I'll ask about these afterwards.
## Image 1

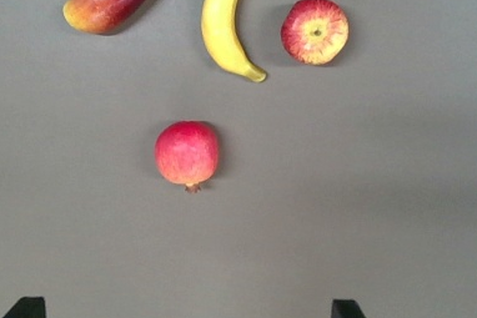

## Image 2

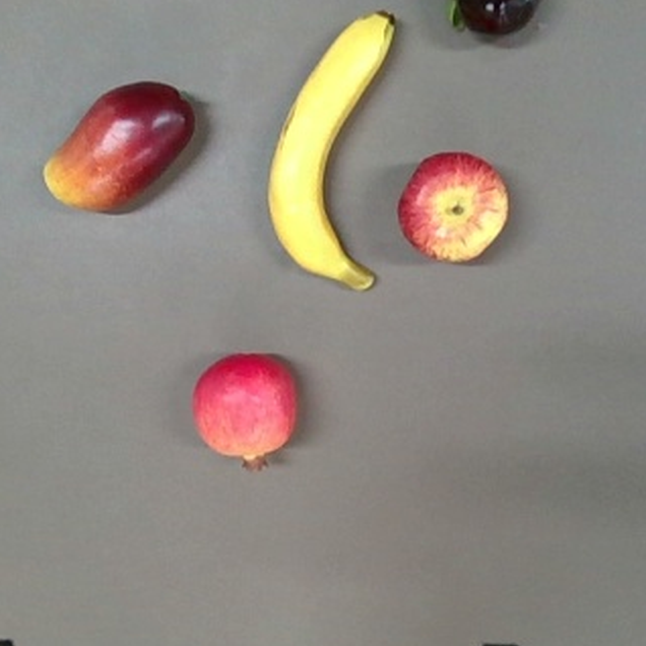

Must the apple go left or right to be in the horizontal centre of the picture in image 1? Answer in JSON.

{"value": "left"}

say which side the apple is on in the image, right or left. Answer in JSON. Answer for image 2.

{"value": "right"}

